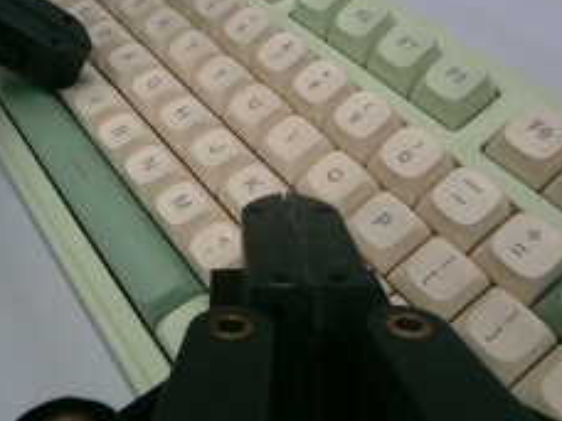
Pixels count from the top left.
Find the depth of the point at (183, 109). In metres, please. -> approx. 0.173 m
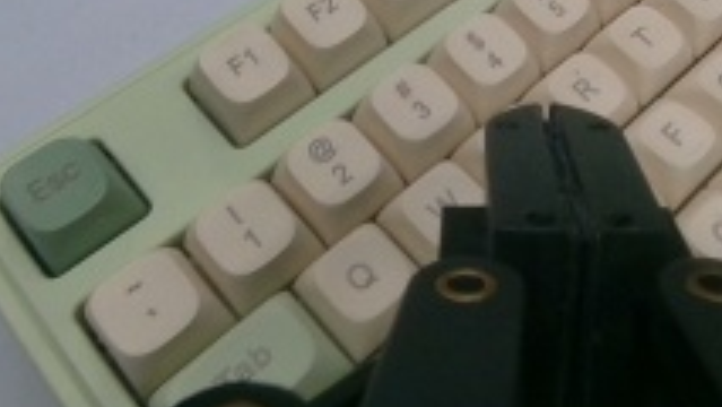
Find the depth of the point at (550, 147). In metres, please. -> approx. 0.083 m
